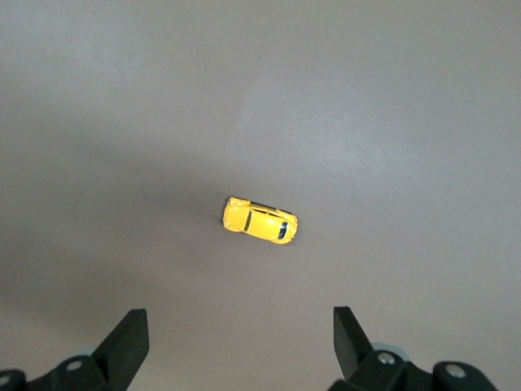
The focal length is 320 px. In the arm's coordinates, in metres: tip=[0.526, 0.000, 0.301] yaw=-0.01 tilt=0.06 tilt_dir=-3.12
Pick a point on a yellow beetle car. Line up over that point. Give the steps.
Yellow beetle car: pixel (259, 220)
Going straight down, the gripper lands at: (264, 217)
Error right in the picture: about -0.006 m
Error up in the picture: about -0.003 m
Picture right, in the arm's axes = (cos(yaw), sin(yaw)) = (cos(-0.01), sin(-0.01)) = (1.000, -0.010)
Picture up, in the arm's axes = (-sin(yaw), cos(yaw)) = (0.010, 1.000)
Move = error right * picture right + error up * picture up = -0.006 * (1.000, -0.010) + (-0.003) * (0.010, 1.000) = (-0.006, -0.003) m
Goal = tip + move = (0.526, 0.000) + (-0.006, -0.003) = (0.520, -0.003) m
Distance to move = sqrt((-0.006)^2 + (-0.003)^2) = 0.007 m
Lined up before the move (within 0.02 m)? 0.007 < 0.02, so yes
